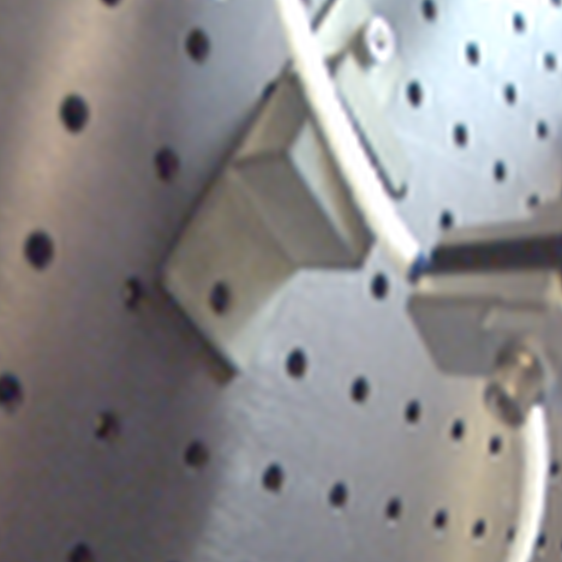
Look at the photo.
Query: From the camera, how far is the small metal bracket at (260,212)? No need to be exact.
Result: 162 millimetres
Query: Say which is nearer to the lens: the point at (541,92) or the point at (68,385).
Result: The point at (68,385)
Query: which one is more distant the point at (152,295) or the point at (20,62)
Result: The point at (152,295)
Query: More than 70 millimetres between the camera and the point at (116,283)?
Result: Yes
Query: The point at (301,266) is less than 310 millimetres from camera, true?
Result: Yes
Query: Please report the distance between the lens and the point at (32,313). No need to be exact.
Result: 133 millimetres
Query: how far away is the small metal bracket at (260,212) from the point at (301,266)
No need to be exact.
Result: 16 millimetres
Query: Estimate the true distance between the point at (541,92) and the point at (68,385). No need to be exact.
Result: 204 millimetres
